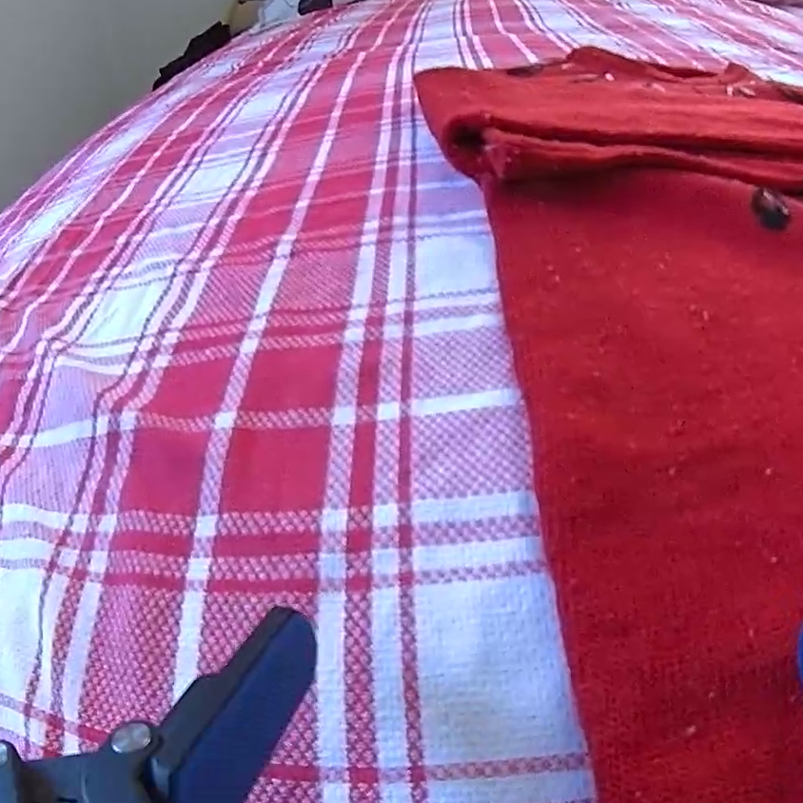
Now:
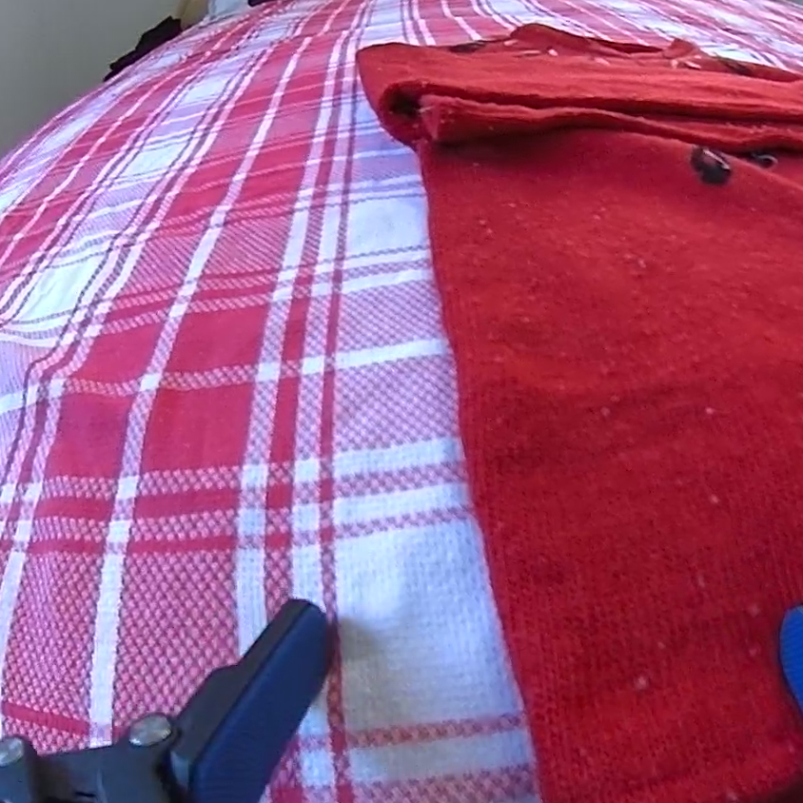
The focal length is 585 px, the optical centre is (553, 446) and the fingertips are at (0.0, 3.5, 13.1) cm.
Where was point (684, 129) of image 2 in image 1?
[743, 168]
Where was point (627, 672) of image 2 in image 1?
[680, 720]
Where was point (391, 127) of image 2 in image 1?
[455, 161]
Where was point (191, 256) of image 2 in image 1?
[259, 288]
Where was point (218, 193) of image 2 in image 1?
[281, 220]
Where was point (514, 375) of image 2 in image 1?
[587, 433]
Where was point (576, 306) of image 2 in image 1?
[644, 360]
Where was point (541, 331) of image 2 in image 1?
[611, 386]
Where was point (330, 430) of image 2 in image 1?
[408, 477]
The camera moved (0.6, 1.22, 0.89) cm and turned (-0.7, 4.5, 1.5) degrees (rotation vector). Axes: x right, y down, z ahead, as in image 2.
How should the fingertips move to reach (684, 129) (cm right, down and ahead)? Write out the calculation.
In image 1: (743, 168)
Lens distortion: too large to triangulate
Depth ≈ 25.1 cm
Right of the camera ≈ 6.4 cm
Down from the camera ≈ -15.5 cm
From the fingertips = (right, down, depth) − fingertips = (6.4, -15.5, 25.1) − (0.0, 3.5, 13.1) = (6.4, -19.0, 12.0) cm
Between the fingers? no
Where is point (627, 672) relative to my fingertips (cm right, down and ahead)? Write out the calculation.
In image 1: (680, 720)
Lens distortion: too large to triangulate
Depth ≈ 10.1 cm
Right of the camera ≈ 1.4 cm
Down from the camera ≈ 4.1 cm
From the fingertips = (right, down, depth) − fingertips = (1.4, 4.1, 10.1) − (0.0, 3.5, 13.1) = (1.4, 0.6, -3.0) cm
Between the fingers? maybe
